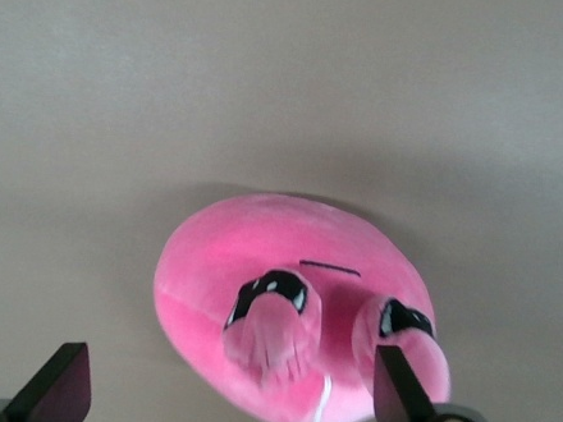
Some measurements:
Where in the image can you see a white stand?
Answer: No white stand in this image.
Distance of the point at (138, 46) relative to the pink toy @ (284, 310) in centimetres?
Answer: Roughly 23.9 centimetres.
